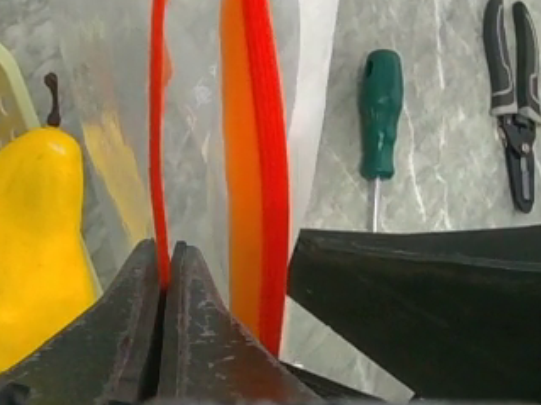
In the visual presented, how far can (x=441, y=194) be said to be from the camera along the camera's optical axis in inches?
20.94

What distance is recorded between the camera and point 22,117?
27.6cm

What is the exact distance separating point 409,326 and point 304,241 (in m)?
0.030

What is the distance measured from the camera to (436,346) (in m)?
0.161

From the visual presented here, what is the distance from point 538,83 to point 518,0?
0.072 metres

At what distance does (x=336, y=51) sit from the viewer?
0.495 m

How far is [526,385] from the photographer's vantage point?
15.1 cm

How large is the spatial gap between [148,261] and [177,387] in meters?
0.050

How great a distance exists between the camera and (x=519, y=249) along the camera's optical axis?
14.1 centimetres

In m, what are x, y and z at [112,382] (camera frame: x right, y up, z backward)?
(-0.017, -0.019, -0.078)

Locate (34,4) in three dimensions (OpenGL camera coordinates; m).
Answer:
(-0.125, 0.105, -0.374)

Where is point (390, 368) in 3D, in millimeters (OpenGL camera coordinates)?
(28, -39, -176)

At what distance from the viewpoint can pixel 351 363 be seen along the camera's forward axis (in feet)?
1.511

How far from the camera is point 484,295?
143mm

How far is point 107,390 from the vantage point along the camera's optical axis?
7.6 centimetres
